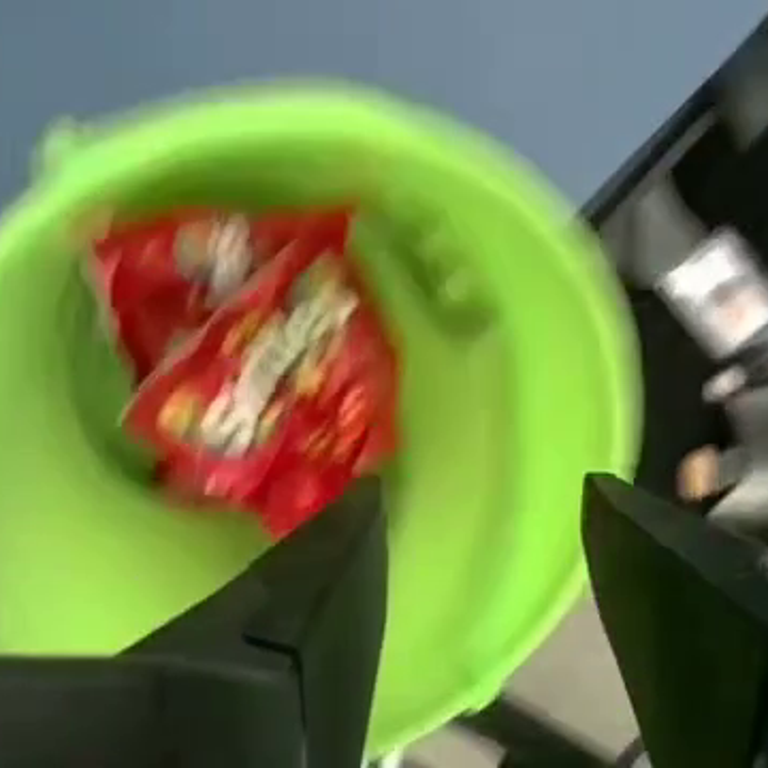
Would at least one of these be false in the camera view: 'the crinkled red wrapper at column 229, row 359 is right of the gripper', 'the gripper is left of the crinkled red wrapper at column 229, row 359'? Yes
If the image were mistakenly rotated a full 360 degrees, which side of centre would the crinkled red wrapper at column 229, row 359 land on, right or left? Left
